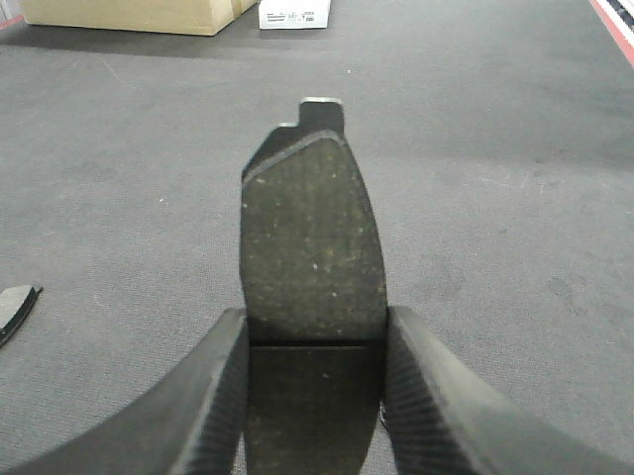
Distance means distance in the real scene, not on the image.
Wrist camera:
range point (477, 398) to point (7, 189)	0.653 m
point (54, 76) observed depth	0.864 m
Distance (point (54, 76), point (246, 48))	0.341 m
point (67, 216) z distance from camera	0.549 m
point (246, 48) or point (194, 376) in front	point (194, 376)
measured depth of point (304, 397)	0.120 m
point (7, 189) camera depth	0.594 m
